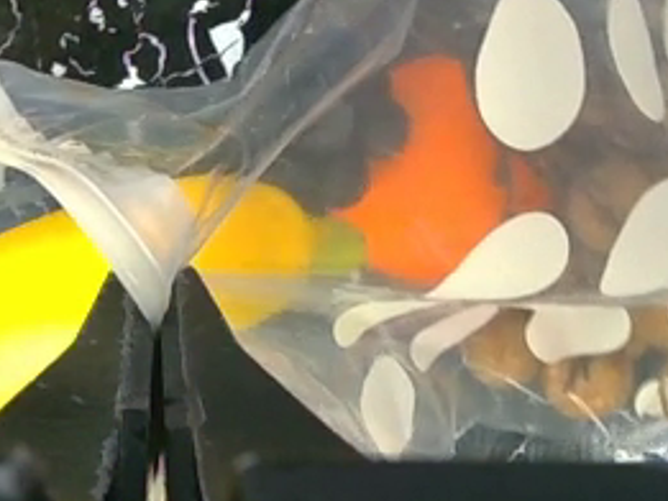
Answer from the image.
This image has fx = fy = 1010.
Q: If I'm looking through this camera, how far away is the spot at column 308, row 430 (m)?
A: About 0.089 m.
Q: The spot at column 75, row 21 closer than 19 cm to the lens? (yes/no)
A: No.
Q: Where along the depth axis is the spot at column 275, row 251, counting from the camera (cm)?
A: About 18.9 cm.
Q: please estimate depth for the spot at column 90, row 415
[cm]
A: About 8.9 cm.
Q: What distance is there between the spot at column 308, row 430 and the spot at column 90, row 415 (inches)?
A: About 0.8 in.
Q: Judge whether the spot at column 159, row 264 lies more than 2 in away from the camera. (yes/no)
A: Yes.
